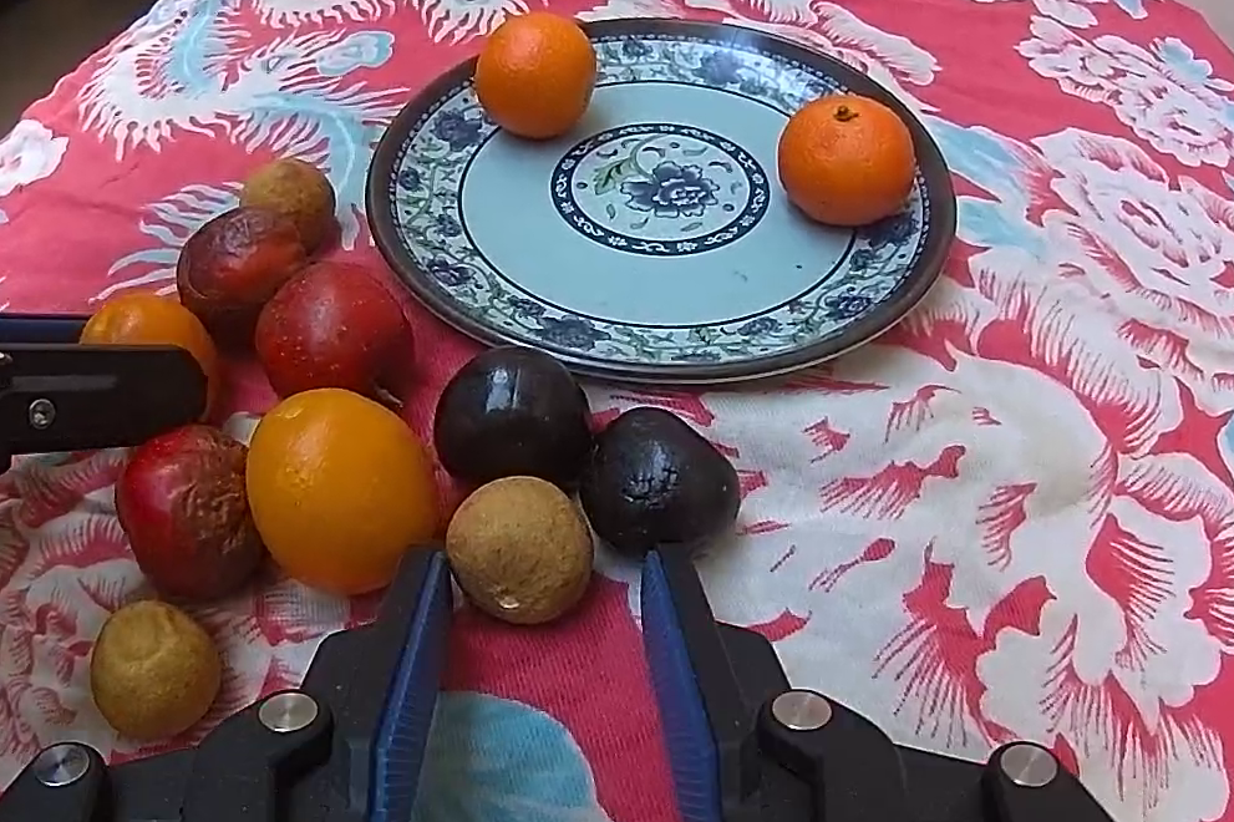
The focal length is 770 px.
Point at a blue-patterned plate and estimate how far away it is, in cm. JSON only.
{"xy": [641, 244], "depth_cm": 18.1}
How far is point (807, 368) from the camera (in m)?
0.155
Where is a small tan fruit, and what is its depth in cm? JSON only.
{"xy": [288, 187], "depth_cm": 17.9}
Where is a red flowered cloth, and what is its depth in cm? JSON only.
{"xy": [1125, 508], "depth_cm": 12.7}
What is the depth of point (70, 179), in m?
0.235
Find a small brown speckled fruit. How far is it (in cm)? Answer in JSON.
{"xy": [517, 542], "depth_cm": 11.7}
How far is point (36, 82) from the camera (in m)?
1.638
